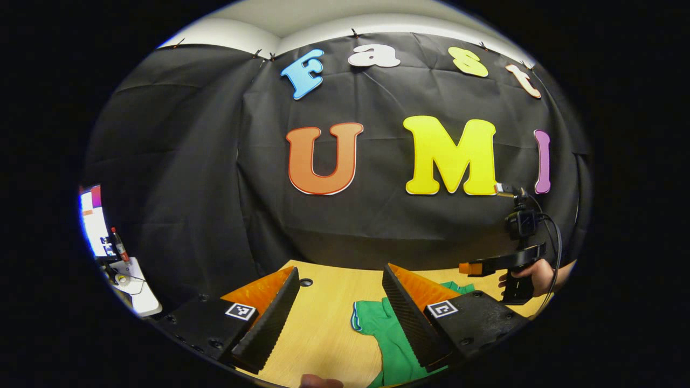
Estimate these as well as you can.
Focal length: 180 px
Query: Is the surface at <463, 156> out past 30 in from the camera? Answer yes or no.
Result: No
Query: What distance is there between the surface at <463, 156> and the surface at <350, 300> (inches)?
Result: I get 24.4 in.
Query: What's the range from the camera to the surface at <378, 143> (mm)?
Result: The depth is 541 mm.
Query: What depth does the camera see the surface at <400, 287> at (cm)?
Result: The surface at <400, 287> sits about 10.2 cm away.
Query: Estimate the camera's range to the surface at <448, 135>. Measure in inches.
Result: It's about 17.8 in away.
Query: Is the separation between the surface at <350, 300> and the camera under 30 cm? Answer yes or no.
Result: No
